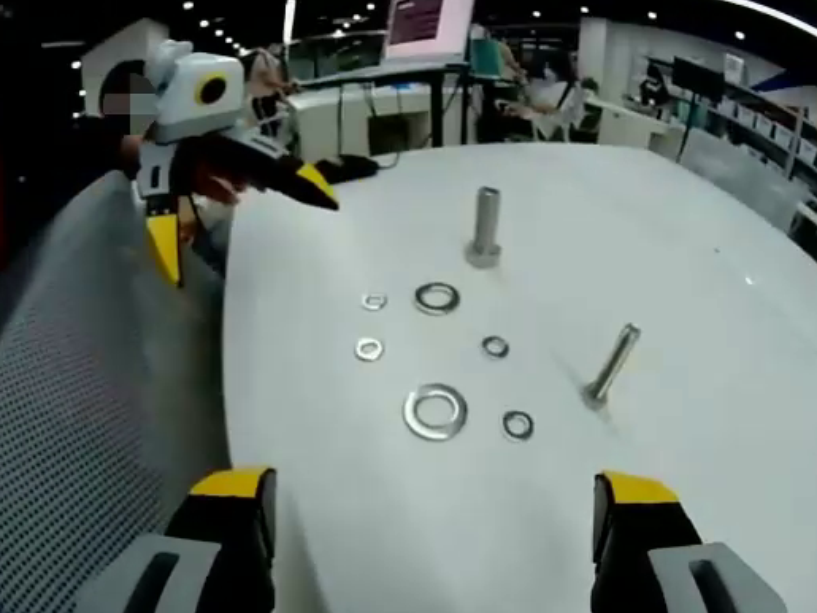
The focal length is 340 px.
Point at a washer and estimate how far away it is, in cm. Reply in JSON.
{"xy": [443, 393], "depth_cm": 19.5}
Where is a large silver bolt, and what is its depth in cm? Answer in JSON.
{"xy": [594, 394], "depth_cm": 18.5}
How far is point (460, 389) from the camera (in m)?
0.197
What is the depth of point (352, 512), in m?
0.145
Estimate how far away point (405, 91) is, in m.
1.777
